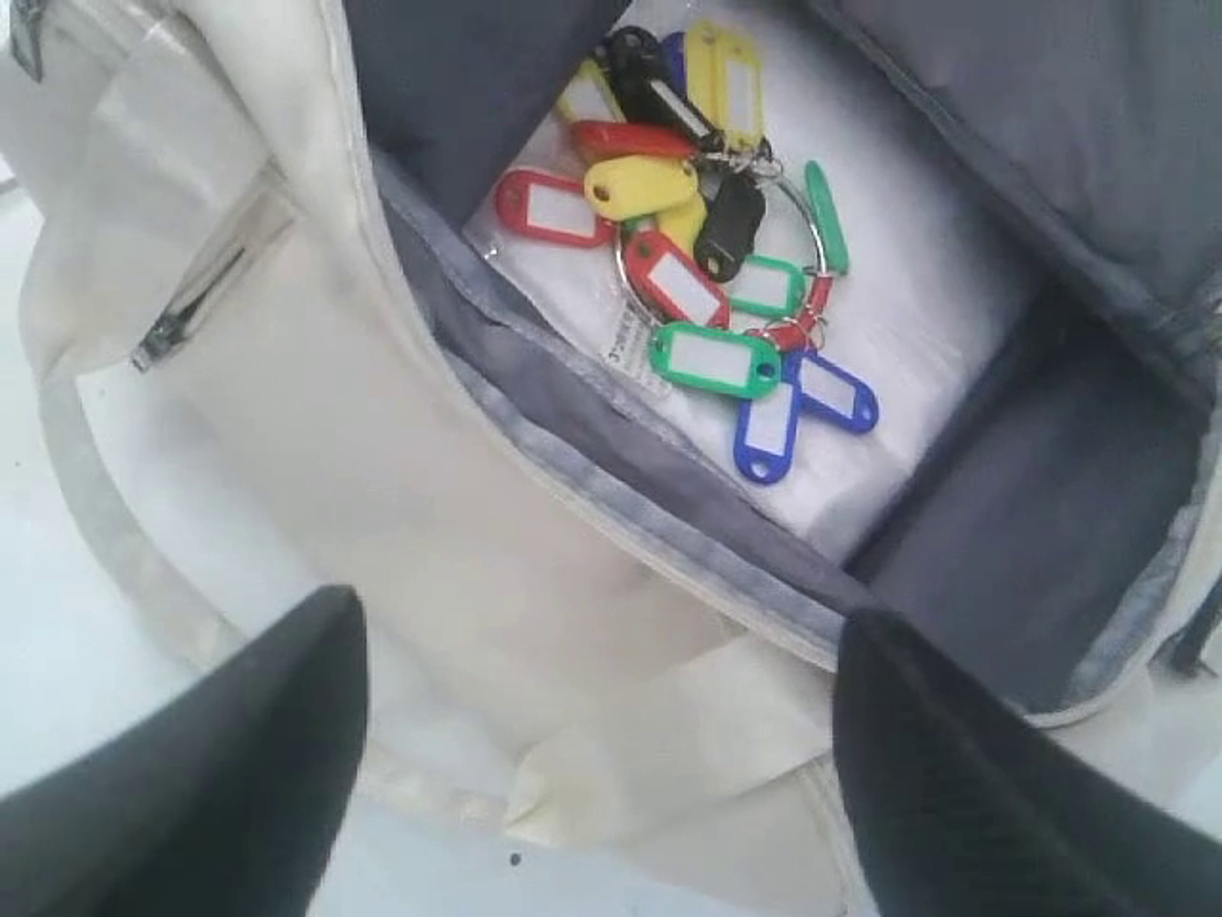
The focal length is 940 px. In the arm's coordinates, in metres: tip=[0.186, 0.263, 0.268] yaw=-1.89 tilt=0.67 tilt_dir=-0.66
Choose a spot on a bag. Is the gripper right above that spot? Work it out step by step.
Bag: pixel (256, 176)
Going straight down, the gripper lands at: (426, 673)
Offset right in the picture ≈ -0.059 m
Offset up in the picture ≈ 0.110 m
Picture right, in the arm's axes = (cos(yaw), sin(yaw)) = (cos(-1.89), sin(-1.89)) = (-0.314, -0.949)
Picture up, in the arm's axes = (-sin(yaw), cos(yaw)) = (0.949, -0.314)
Move = offset right · picture right + offset up · picture up = -0.059 · (-0.314, -0.949) + 0.110 · (0.949, -0.314) = (0.123, 0.021) m
Target = tip + move = (0.186, 0.263) + (0.123, 0.021) = (0.309, 0.284) m
Distance to move = √(0.123² + 0.021²) = 0.125 m
Lined up (within 0.02 m)? 0.125 ≥ 0.02, so no
